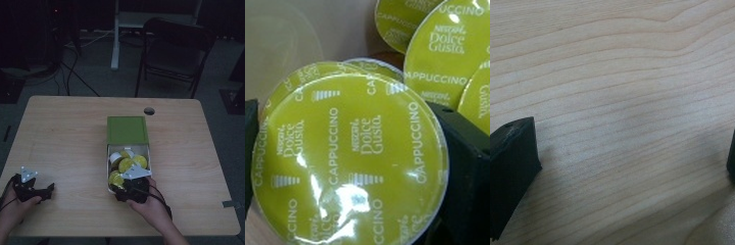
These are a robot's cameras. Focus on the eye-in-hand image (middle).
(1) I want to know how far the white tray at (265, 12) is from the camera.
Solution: Looks like 0.088 m.
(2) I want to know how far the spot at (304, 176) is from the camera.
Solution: Looks like 0.080 m.
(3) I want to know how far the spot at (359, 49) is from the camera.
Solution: Looks like 0.154 m.
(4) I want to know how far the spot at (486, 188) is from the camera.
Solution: Looks like 0.076 m.
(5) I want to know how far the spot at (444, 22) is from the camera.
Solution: Looks like 0.104 m.
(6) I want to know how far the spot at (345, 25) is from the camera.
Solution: Looks like 0.134 m.
